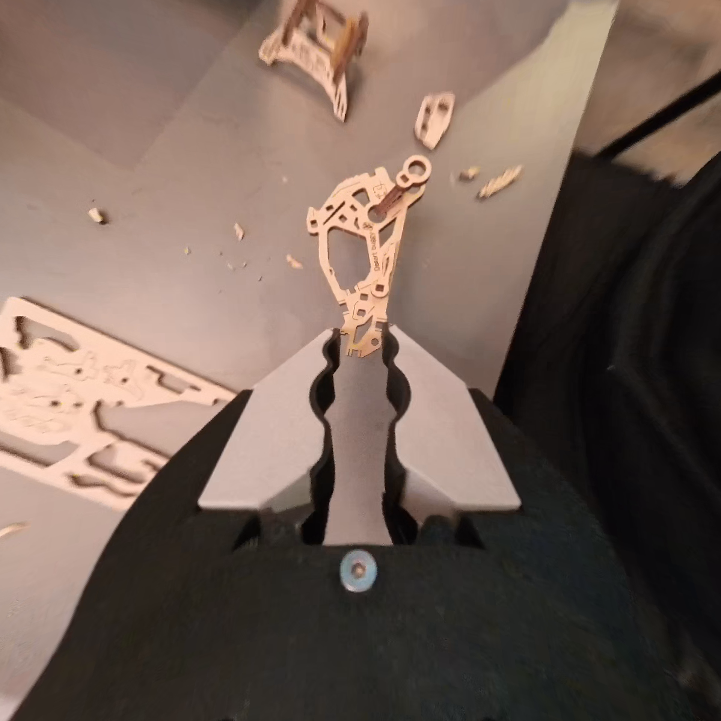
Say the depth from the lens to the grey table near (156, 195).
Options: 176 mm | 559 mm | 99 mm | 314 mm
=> 176 mm
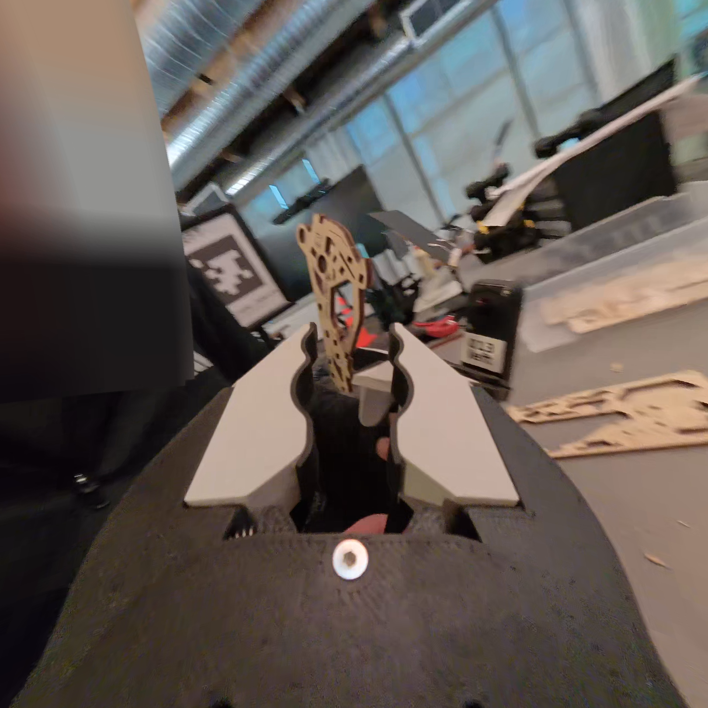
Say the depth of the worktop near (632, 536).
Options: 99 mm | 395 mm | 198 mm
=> 198 mm
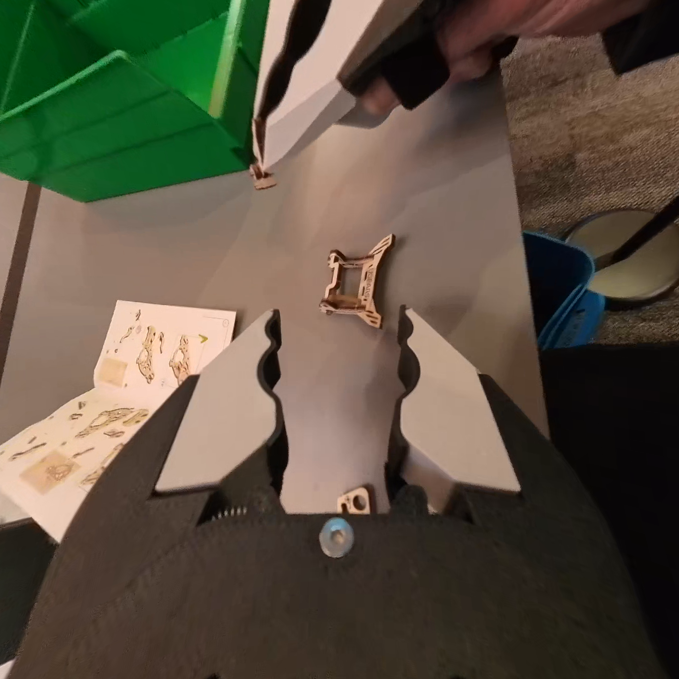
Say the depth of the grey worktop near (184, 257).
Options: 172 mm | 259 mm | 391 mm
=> 259 mm
